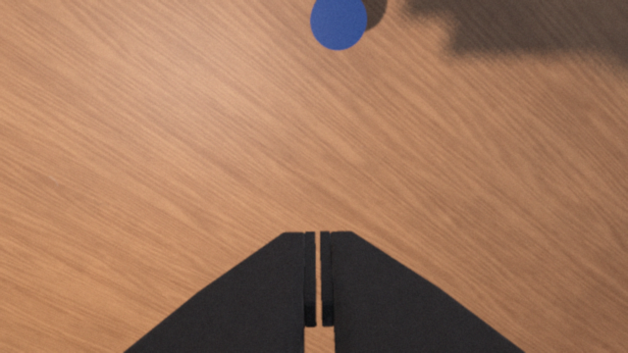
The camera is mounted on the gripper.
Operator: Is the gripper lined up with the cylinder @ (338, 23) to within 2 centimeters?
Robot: no
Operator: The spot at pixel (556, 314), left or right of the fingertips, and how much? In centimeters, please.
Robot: right: 22.4 centimeters
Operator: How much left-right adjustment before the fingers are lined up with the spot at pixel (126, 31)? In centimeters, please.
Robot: left: 12.0 centimeters
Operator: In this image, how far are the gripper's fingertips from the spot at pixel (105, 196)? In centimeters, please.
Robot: 26.1 centimeters
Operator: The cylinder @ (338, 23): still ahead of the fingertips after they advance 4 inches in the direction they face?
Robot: yes
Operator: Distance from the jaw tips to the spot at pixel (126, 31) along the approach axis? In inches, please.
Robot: 7.1 inches
